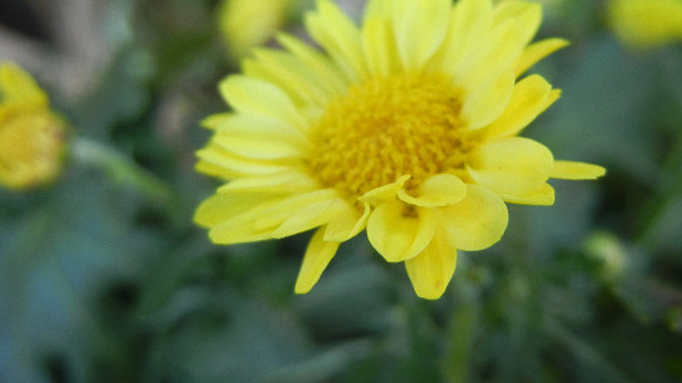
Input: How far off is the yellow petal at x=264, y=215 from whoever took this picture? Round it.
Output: 6 cm.
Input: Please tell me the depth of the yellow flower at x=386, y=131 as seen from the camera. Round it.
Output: 7 cm.
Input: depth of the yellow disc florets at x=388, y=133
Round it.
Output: 7 cm.
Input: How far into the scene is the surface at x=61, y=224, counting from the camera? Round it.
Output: 10 cm.
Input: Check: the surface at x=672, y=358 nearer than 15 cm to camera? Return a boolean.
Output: True
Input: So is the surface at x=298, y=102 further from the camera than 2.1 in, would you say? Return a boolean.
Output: True
